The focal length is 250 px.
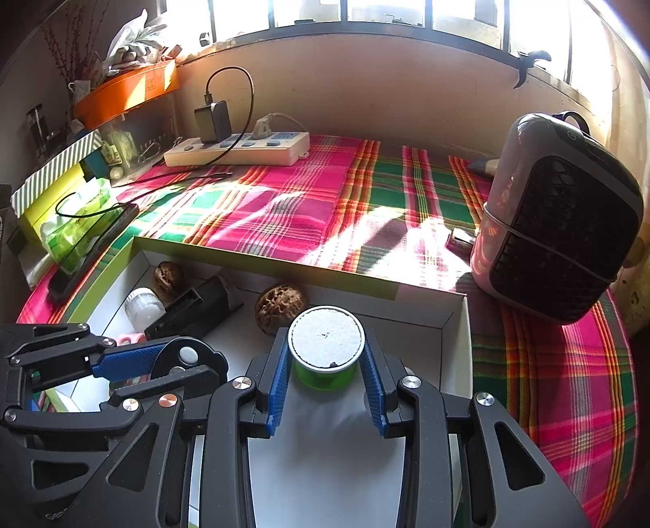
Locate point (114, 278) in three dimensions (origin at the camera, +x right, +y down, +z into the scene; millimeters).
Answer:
(-164, 5, 145)

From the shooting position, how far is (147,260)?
17.8 centimetres

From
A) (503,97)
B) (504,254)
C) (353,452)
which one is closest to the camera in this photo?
(353,452)

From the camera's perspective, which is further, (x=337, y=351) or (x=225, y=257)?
(x=225, y=257)

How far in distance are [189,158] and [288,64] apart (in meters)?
0.245

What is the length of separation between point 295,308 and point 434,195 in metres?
0.213

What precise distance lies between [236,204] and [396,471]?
0.847ft

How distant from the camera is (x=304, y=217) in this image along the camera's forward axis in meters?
0.218

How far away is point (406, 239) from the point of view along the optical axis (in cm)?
19.7

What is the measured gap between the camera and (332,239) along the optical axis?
0.200 meters

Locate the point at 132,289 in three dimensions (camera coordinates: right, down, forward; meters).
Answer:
(-0.161, 0.015, 0.166)

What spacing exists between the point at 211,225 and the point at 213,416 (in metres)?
0.194

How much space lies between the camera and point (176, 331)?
123mm

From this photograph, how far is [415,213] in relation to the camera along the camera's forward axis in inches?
8.89

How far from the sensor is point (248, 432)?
2.56 inches

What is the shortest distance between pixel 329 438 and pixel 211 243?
175 mm

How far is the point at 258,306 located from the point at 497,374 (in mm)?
149

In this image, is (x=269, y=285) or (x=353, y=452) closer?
(x=353, y=452)

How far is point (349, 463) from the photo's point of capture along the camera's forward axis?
0.093m

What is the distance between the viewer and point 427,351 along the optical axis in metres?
0.130

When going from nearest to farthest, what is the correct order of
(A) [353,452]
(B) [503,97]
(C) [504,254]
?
(A) [353,452] → (C) [504,254] → (B) [503,97]

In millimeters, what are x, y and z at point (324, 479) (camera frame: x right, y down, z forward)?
(1, 98, 88)
